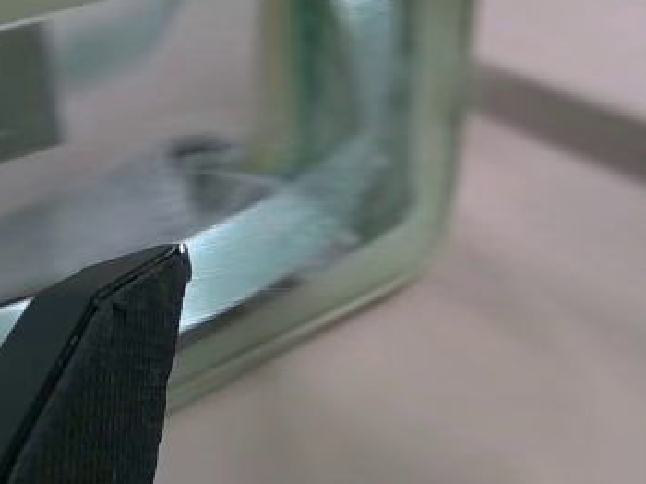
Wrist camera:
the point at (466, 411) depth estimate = 23.8 cm
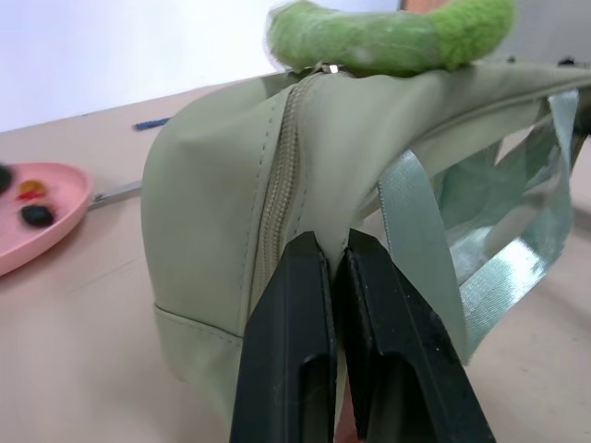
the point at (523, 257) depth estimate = 15.5 cm
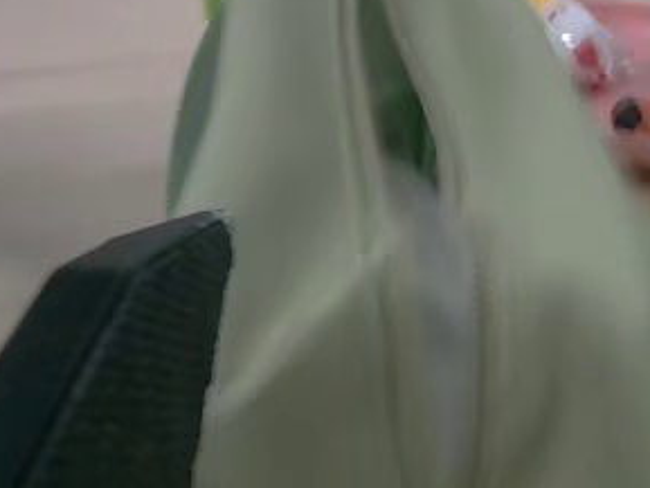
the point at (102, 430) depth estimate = 7.2 cm
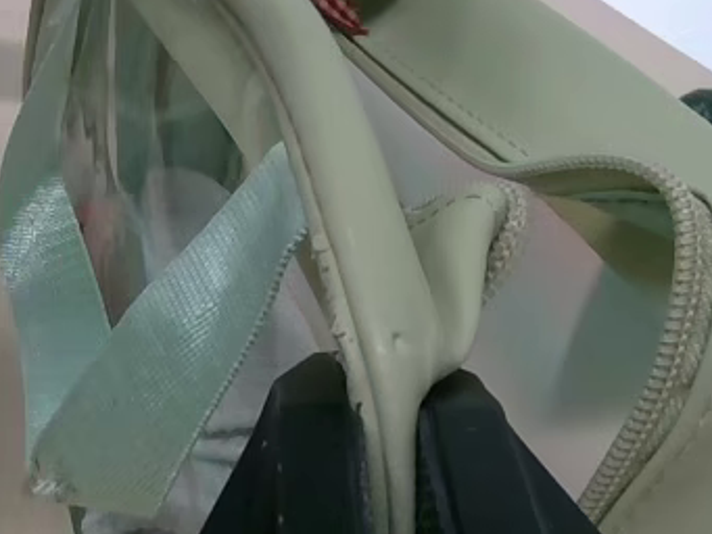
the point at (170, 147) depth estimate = 17.4 cm
